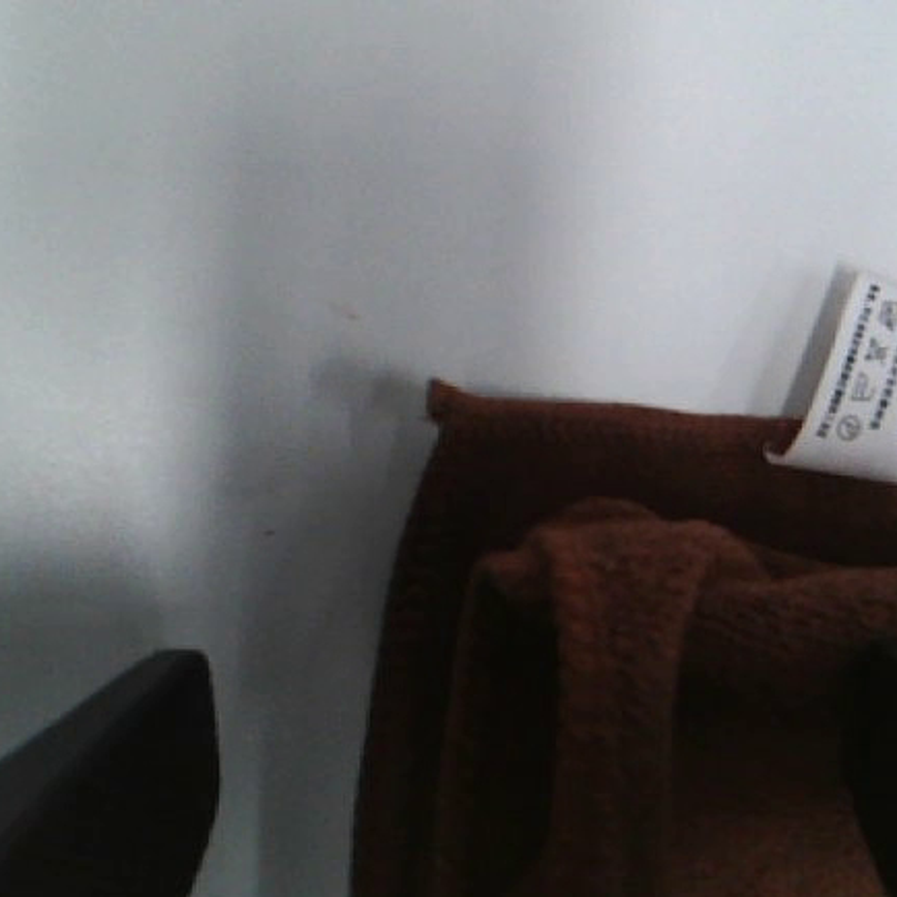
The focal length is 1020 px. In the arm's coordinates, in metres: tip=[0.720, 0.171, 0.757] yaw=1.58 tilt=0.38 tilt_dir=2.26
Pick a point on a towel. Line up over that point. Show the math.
Towel: at (606, 807)
Going straight down, the gripper lands at: (535, 719)
Offset right in the picture ≈ 0.000 m
Offset up in the picture ≈ 0.000 m
Picture right, in the arm's axes = (cos(yaw), sin(yaw)) = (cos(1.58), sin(1.58)) = (-0.009, 1.000)
Picture up, in the arm's axes = (-sin(yaw), cos(yaw)) = (-1.000, -0.009)
Move = offset right × picture right + offset up × picture up = 0.000 × (-0.009, 1.000) + 0.000 × (-1.000, -0.009) = (0.000, 0.000) m
New position = tip + move = (0.720, 0.171) + (0.000, 0.000) = (0.720, 0.171) m
Distance to move = √(0.000² + 0.000²) = 0.000 m
Lined up before the move (within 0.02 m)? 0.000 < 0.02, so yes
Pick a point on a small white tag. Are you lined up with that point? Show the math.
Small white tag: at (891, 414)
Going straight down, the gripper lands at: (535, 719)
Offset right in the picture ≈ 0.064 m
Offset up in the picture ≈ 0.033 m
Picture right, in the arm's axes = (cos(yaw), sin(yaw)) = (cos(1.58), sin(1.58)) = (-0.009, 1.000)
Picture up, in the arm's axes = (-sin(yaw), cos(yaw)) = (-1.000, -0.009)
Move = offset right × picture right + offset up × picture up = 0.064 × (-0.009, 1.000) + 0.033 × (-1.000, -0.009) = (-0.034, 0.064) m
New position = tip + move = (0.720, 0.171) + (-0.034, 0.064) = (0.686, 0.235) m
Distance to move = √((-0.034)² + 0.064²) = 0.072 m
Lined up (within 0.02 m)? 0.072 ≥ 0.02, so no
